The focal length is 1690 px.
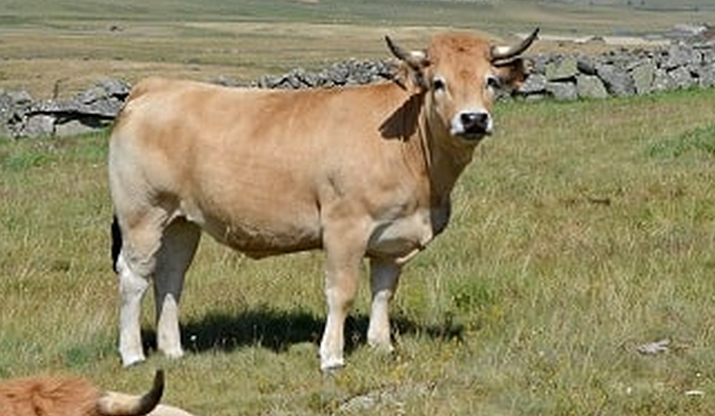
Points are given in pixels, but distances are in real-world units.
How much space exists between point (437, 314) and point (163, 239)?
236 centimetres

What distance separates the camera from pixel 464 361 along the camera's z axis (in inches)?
481

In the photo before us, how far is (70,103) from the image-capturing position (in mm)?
34005

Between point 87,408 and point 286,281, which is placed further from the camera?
point 286,281

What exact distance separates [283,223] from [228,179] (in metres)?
0.54

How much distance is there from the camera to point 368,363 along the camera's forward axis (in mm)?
12350

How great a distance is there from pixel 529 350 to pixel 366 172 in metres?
1.78

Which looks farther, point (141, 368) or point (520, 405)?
point (141, 368)

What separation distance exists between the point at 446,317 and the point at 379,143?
6.73 feet

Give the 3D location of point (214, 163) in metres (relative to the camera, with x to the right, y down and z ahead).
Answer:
(-1.07, -0.33, 12.82)

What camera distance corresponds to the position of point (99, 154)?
28.2m

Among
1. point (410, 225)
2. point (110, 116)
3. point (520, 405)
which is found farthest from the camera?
point (110, 116)

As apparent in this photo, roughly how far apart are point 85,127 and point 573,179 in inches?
588

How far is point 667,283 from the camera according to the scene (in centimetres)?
1392

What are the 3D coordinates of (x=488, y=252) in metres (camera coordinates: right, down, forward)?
(1.25, 0.42, 16.08)

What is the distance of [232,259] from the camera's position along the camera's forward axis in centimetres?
1681

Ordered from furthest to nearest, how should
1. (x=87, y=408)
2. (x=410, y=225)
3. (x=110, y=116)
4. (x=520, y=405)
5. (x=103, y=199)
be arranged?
(x=110, y=116) → (x=103, y=199) → (x=410, y=225) → (x=520, y=405) → (x=87, y=408)

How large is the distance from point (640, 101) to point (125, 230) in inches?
866

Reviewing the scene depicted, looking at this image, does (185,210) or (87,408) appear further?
(185,210)

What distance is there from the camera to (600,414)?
34.0 feet

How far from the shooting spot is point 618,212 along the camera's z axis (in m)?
18.2

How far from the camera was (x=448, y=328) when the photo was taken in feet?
44.7

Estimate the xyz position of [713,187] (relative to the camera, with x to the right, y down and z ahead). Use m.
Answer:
(4.06, -0.23, 19.21)
